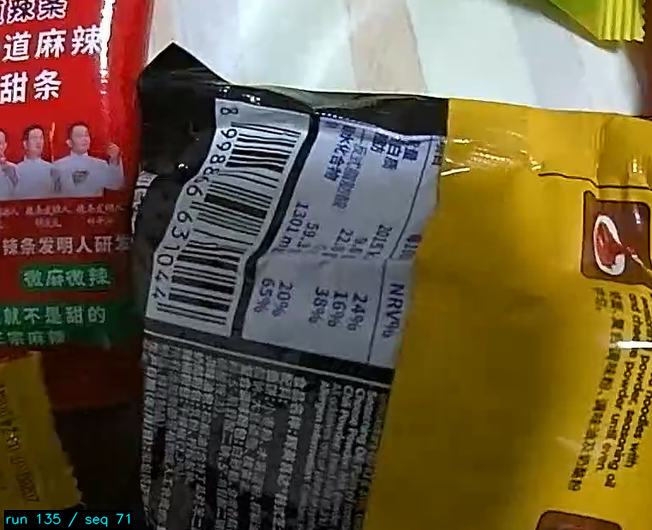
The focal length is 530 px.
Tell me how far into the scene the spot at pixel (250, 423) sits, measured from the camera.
~74 millimetres
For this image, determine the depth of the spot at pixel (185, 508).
~75 millimetres
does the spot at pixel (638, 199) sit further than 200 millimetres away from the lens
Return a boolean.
false
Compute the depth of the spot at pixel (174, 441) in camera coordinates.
~77 millimetres
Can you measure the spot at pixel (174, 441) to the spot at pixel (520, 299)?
~56 millimetres
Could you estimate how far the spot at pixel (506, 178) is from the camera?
~79 millimetres
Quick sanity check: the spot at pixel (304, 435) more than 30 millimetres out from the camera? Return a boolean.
true
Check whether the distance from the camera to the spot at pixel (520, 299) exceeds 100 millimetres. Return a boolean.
false
